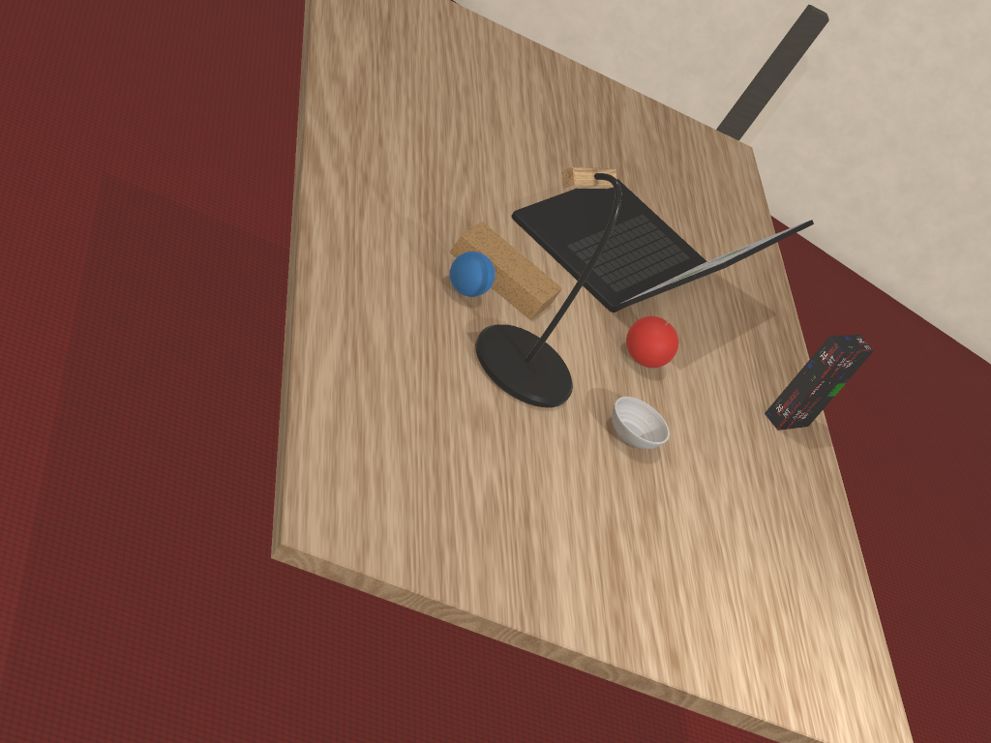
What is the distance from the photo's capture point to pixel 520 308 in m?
2.929

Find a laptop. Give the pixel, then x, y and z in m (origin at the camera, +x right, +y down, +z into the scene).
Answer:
(630, 249), at (0.221, -0.201, 3.225)

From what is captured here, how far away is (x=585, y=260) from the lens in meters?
3.120

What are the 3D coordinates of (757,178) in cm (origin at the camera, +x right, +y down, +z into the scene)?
(49.5, -36.5, 372.1)

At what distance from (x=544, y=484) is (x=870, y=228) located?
323.1cm

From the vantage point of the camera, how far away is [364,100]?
3.149 meters

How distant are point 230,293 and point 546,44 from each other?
188.4 centimetres

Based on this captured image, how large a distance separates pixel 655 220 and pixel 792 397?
0.461m

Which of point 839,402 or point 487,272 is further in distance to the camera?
point 839,402

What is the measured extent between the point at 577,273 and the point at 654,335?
0.642ft

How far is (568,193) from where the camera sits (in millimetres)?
3254

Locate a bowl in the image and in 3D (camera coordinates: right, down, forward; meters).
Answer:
[639, 424], at (0.209, 0.077, 2.863)

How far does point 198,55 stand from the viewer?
184.80 inches

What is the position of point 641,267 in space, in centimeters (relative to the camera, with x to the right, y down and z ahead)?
(23.7, -16.9, 319.9)

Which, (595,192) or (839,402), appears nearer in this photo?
(595,192)

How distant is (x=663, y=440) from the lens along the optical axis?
2.826 meters

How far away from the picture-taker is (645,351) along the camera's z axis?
2959mm

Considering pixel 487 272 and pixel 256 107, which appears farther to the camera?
pixel 256 107

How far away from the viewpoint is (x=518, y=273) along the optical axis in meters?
2.934
